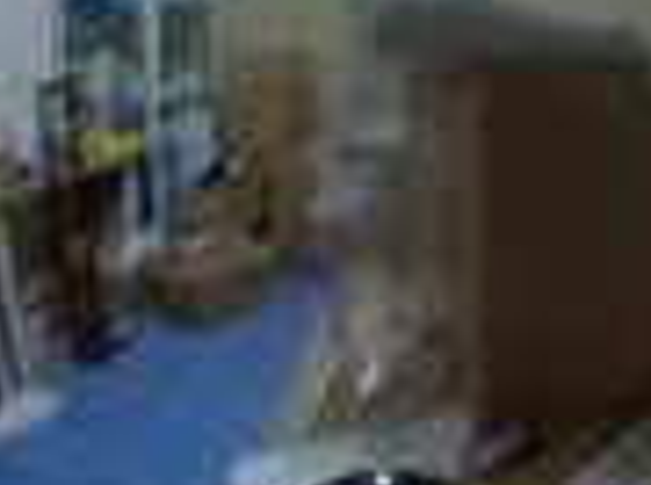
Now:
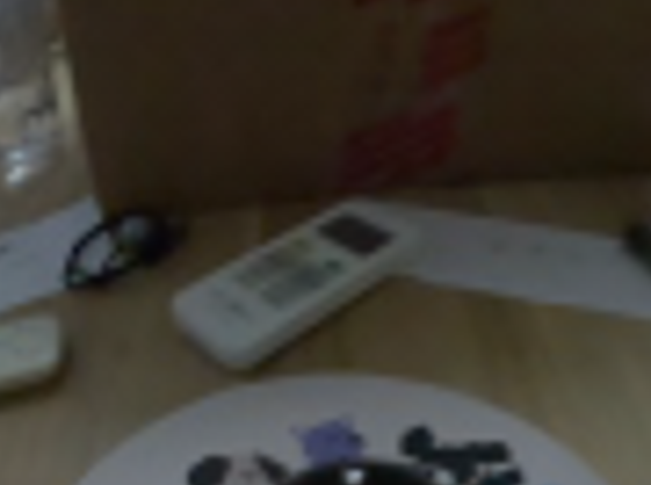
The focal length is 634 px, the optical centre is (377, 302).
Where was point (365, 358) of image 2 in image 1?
out of view
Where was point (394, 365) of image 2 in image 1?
out of view
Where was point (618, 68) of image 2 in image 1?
out of view
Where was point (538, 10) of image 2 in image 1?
out of view
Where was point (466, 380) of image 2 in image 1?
out of view
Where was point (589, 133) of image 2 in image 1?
out of view
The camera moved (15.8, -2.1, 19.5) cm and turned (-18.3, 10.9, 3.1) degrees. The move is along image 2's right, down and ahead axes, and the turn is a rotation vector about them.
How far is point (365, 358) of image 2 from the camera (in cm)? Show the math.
Same point in image 1: out of view, so can't triangulate
Estimated depth: about 30.0 cm
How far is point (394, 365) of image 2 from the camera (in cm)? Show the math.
Same point in image 1: out of view, so can't triangulate
Estimated depth: about 29.7 cm
